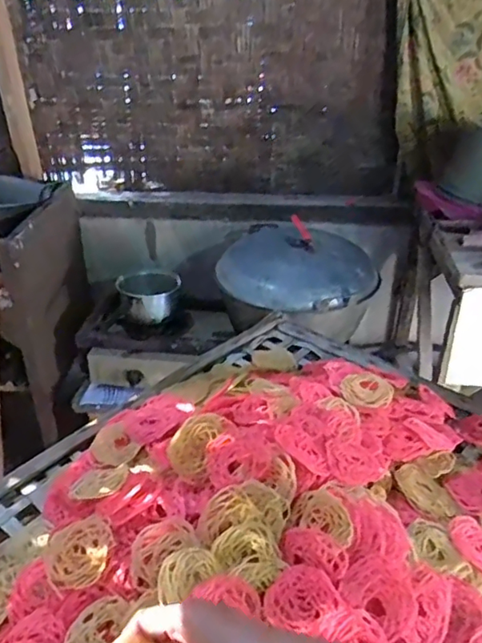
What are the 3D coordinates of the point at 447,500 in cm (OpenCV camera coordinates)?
(22.8, 19.7, 62.4)

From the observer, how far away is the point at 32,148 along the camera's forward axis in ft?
5.76

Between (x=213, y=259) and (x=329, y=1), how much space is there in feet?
2.54

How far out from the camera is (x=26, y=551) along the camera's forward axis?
1.985ft

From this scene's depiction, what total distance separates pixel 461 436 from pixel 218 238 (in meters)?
1.12

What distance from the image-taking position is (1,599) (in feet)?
1.75

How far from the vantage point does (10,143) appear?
5.695 ft

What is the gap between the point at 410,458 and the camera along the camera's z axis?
0.66 metres

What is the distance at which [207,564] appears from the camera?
1.688 feet

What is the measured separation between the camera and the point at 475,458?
740 mm

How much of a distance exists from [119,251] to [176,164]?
0.36m

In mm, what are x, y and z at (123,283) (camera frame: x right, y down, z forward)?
(-330, -106, 1589)

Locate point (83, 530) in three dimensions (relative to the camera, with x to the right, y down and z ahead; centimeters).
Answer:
(-15.4, 20.5, 55.7)

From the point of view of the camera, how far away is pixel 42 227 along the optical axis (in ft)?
4.70

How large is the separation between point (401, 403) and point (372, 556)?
276 mm

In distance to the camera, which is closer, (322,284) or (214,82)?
(322,284)

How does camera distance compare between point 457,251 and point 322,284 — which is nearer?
point 457,251

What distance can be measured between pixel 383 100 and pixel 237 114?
428mm

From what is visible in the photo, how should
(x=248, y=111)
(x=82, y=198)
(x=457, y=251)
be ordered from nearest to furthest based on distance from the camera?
(x=457, y=251) < (x=248, y=111) < (x=82, y=198)

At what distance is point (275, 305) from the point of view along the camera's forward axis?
1341 mm

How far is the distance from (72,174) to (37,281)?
1.667 ft

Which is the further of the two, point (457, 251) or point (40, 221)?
point (40, 221)

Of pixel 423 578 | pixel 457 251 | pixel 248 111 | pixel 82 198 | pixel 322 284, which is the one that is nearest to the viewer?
pixel 423 578
